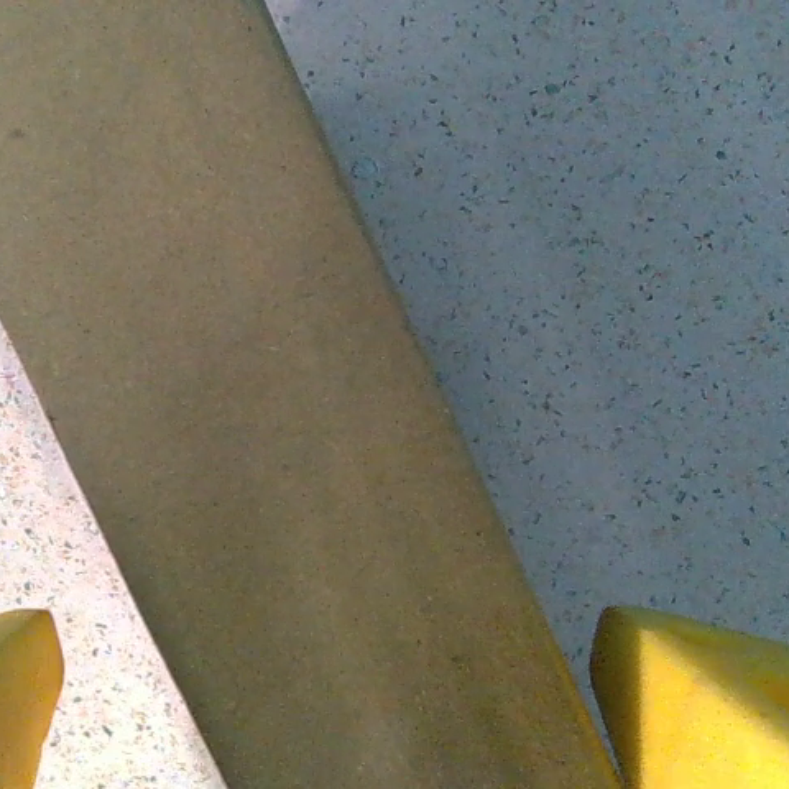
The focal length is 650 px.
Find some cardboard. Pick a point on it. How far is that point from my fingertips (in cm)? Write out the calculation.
Where the fingertips would meet: pixel (324, 640), depth ≈ 9.3 cm
Cardboard: pixel (127, 155), depth ≈ 8.3 cm
Forward = object depth - fingertip depth = 8.3 - 9.3 = -1.0 cm
Right of the fingertips ≈ -2.6 cm
Down from the fingertips ≈ -6.6 cm
Total distance = √(forward² + right² + down²) = √((-1.0)² + (-2.6)² + (-6.6)²) = 7.2 cm
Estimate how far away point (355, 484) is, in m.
0.083
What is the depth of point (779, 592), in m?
0.232
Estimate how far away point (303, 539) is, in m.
0.084
